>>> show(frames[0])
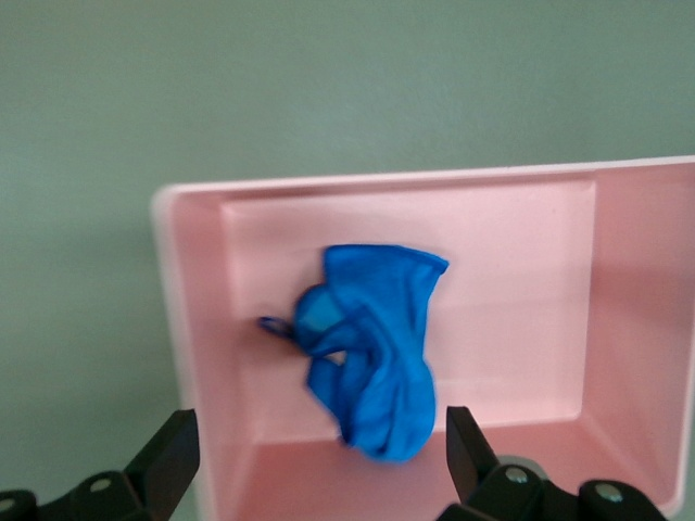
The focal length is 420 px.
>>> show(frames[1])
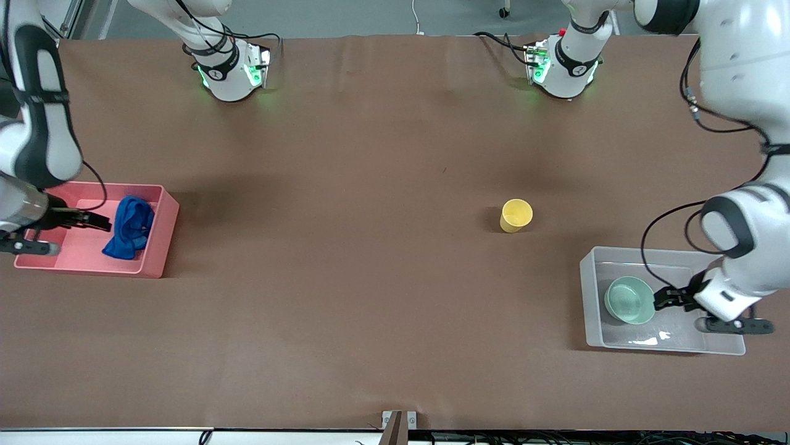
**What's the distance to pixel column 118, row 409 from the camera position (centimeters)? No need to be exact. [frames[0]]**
The scene depth at pixel column 118, row 409 is 36cm.

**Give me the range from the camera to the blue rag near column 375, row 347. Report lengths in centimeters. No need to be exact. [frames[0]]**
The camera sees the blue rag near column 375, row 347 at a depth of 32cm.

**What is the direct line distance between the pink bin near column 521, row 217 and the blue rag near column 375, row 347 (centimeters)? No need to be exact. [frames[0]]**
The vector from the pink bin near column 521, row 217 to the blue rag near column 375, row 347 has a length of 16cm.

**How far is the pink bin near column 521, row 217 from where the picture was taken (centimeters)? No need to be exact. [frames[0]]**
The range from the camera to the pink bin near column 521, row 217 is 34cm.

